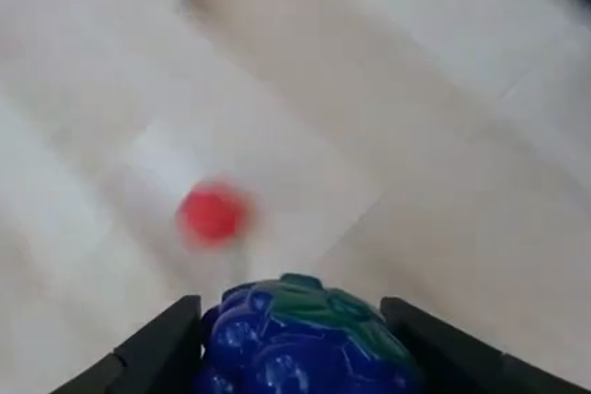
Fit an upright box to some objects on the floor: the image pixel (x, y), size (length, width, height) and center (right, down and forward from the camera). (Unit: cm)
- small red ball: [214, 213], [2.5, 2.4, 2.1], [-3.2, 0.8, 18.2] cm

